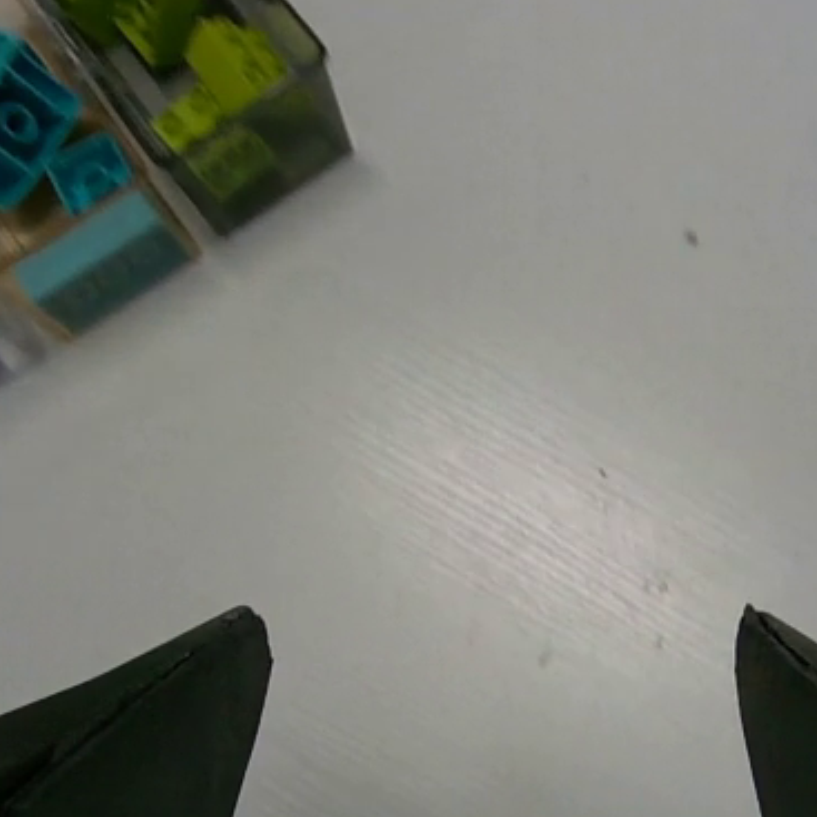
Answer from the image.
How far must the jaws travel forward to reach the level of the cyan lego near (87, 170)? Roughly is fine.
Looking down the gripper's axis, the fingertips are behind the cyan lego near (87, 170) by 28 centimetres.
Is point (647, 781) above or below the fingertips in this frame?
In the frame, point (647, 781) is below the fingertips.
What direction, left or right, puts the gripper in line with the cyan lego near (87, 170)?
Relative to my fingers, the cyan lego near (87, 170) is on my left.
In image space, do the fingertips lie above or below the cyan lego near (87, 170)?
In the picture, the fingertips are below the cyan lego near (87, 170).
